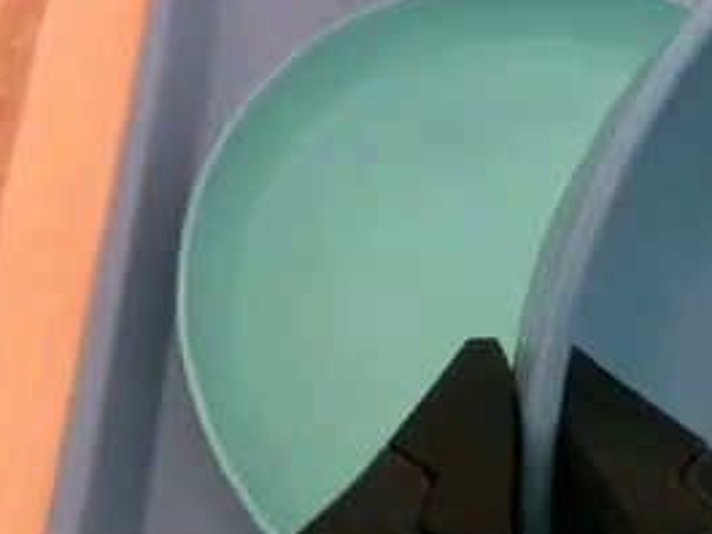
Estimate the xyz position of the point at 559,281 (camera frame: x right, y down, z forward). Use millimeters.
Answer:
(20, 1, 85)

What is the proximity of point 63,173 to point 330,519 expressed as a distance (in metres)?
0.279

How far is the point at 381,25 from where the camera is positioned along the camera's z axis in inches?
12.29

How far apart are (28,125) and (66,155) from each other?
2.1cm

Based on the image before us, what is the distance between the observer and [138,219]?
290 millimetres

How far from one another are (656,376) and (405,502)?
67 millimetres

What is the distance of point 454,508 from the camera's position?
0.065m

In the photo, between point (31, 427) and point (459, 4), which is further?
point (459, 4)

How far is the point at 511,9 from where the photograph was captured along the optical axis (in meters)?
0.325

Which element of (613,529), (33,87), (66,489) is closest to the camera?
(613,529)

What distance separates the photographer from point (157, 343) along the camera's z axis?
0.285m

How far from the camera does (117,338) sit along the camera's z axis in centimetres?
26.9

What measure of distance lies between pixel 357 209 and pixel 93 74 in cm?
12.0

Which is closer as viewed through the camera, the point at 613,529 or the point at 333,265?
the point at 613,529

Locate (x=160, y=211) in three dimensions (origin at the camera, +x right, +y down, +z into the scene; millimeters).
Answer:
(-65, -19, 300)

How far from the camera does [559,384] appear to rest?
0.279ft

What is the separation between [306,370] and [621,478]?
20.7 cm

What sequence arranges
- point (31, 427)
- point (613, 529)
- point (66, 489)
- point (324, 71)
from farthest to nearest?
point (324, 71), point (31, 427), point (66, 489), point (613, 529)

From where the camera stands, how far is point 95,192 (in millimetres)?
316

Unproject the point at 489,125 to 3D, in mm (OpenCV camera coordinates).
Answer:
(50, -53, 321)

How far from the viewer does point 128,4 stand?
0.361 metres

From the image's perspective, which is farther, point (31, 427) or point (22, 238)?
point (22, 238)

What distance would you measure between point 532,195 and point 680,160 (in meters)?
0.202
